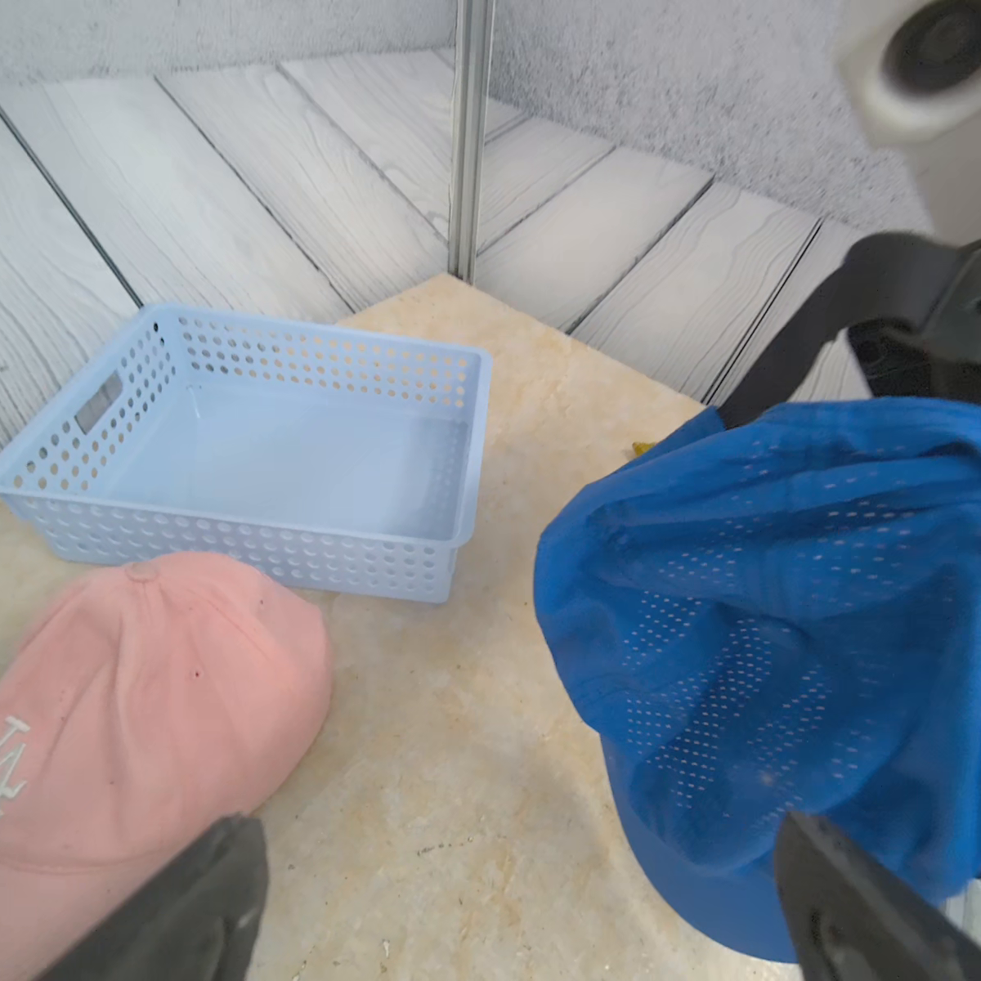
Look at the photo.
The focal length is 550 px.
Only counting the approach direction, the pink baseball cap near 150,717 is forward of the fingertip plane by 14.4 centimeters.
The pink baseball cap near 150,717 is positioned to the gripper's left.
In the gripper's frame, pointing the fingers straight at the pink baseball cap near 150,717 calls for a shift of 18.0 centimeters to the left and 12.1 centimeters down.
